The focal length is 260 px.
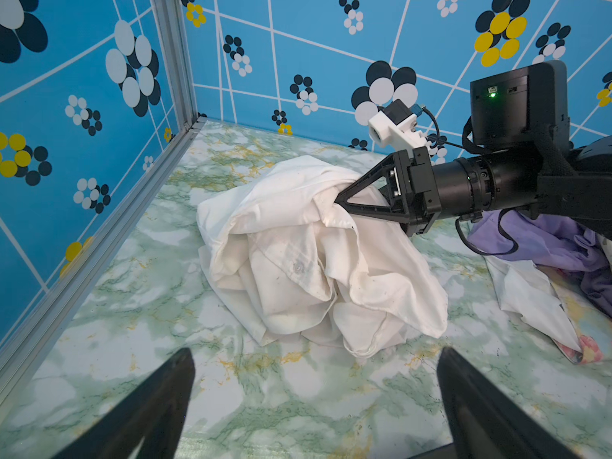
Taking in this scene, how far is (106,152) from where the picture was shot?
1.360 ft

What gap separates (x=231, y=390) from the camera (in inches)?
11.63

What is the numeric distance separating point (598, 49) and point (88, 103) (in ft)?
2.945

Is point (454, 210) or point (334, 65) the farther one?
point (334, 65)

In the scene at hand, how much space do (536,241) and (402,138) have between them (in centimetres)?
35.7

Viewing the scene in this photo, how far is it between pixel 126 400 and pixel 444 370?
9.7 centimetres

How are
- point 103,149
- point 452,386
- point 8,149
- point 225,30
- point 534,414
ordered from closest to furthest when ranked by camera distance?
point 452,386 → point 8,149 → point 534,414 → point 103,149 → point 225,30

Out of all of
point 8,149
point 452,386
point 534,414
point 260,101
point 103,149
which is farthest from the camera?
point 260,101

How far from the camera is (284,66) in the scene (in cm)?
53.8

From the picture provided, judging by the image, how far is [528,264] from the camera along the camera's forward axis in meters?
0.430

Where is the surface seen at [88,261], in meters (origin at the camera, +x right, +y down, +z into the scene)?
(-0.313, 0.041, 0.381)

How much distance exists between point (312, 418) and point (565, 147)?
349 mm

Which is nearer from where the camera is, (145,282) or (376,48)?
(145,282)

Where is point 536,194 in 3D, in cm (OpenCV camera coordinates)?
(21.8, -3.1, 23.5)

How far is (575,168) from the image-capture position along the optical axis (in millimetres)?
210

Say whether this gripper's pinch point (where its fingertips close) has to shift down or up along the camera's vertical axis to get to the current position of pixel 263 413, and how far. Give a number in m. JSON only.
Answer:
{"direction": "down", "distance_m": 0.138}

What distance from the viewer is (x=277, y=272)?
283mm

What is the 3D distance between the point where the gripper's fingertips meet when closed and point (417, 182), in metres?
0.203

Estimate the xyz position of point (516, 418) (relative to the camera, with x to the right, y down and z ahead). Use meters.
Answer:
(0.051, 0.043, 0.063)

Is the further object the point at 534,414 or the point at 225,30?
the point at 225,30

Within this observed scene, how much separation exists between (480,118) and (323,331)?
0.283 m

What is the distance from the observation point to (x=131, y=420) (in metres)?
0.070

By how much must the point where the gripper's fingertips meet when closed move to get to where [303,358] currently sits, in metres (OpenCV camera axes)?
(-0.003, 0.102, 0.228)

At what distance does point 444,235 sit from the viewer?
1.612 ft

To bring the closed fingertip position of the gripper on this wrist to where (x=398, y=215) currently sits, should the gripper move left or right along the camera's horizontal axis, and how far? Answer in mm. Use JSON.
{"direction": "right", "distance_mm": 92}

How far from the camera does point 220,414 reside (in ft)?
0.926

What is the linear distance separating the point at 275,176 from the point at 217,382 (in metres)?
0.225
